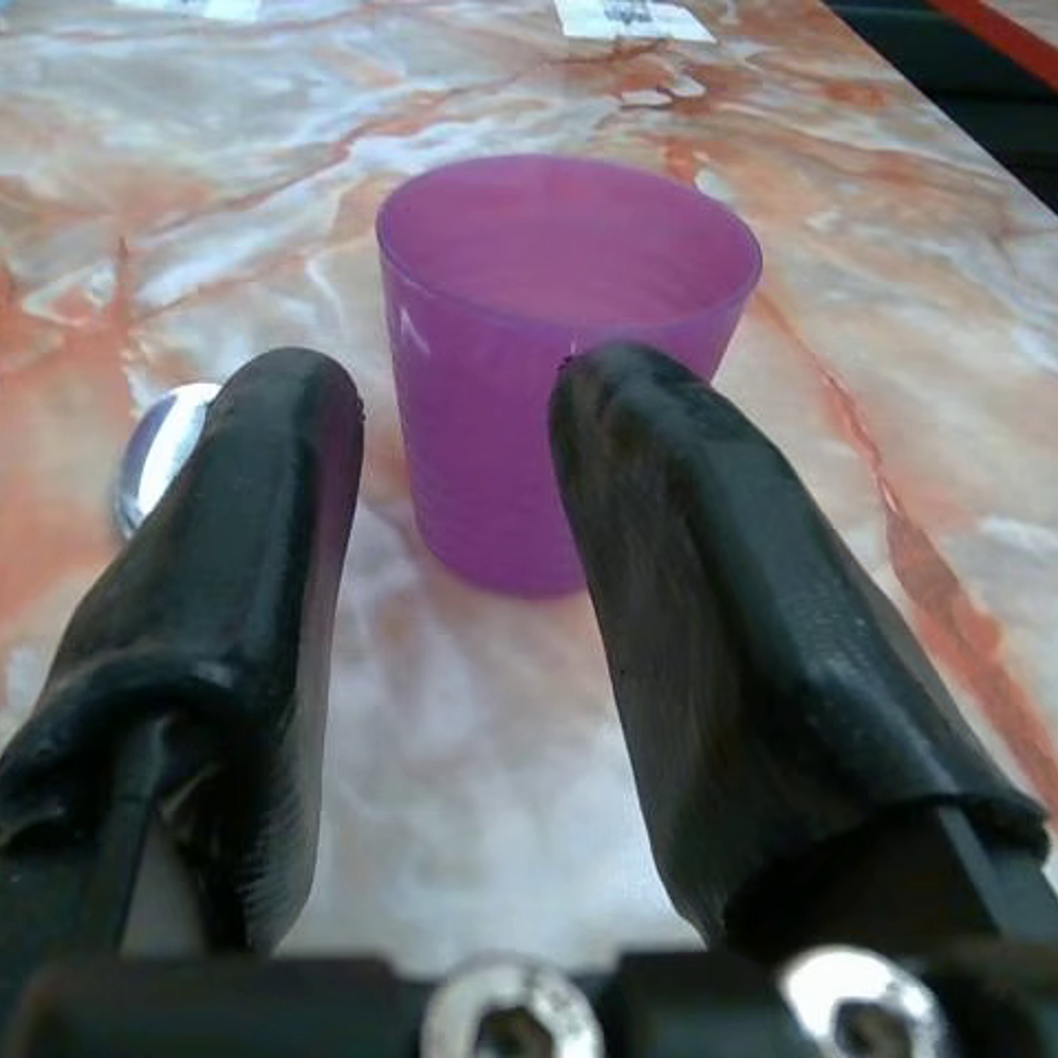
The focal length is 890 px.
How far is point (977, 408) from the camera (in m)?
0.282
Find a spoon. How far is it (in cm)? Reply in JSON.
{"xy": [168, 430], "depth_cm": 22.9}
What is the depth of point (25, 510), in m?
0.226
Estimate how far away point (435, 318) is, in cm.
16.1
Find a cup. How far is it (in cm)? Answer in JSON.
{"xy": [521, 258], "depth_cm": 19.1}
